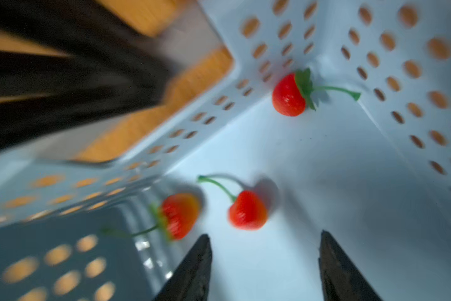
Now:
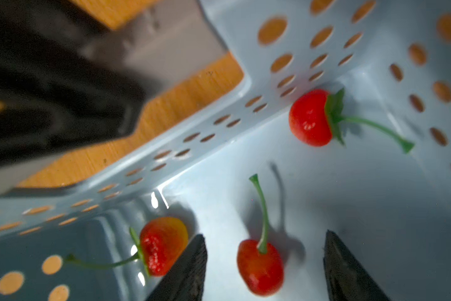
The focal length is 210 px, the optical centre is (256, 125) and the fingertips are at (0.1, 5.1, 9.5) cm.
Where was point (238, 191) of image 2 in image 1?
[236, 164]
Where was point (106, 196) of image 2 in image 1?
[131, 177]
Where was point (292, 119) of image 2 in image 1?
[274, 98]
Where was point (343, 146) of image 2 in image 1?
[315, 112]
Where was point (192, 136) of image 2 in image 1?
[198, 116]
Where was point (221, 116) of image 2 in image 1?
[219, 97]
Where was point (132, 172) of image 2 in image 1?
[153, 149]
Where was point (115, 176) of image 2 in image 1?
[141, 153]
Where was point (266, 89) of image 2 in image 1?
[251, 73]
